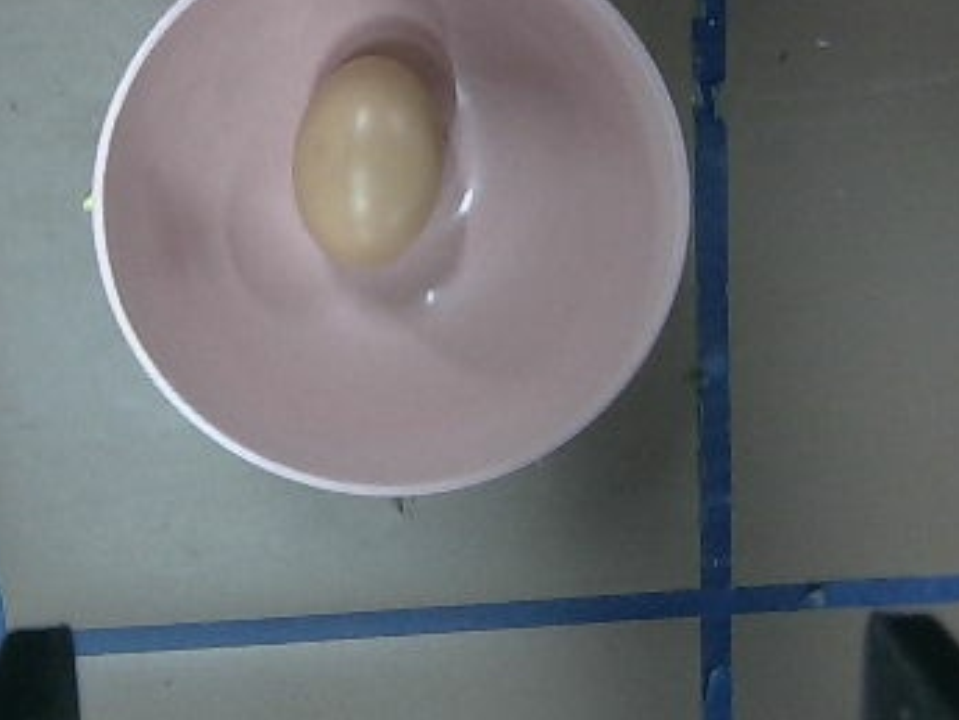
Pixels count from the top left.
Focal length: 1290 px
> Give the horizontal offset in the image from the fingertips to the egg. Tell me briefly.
Just about 10 mm to the left.
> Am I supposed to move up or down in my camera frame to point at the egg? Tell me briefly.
Move up in the image.
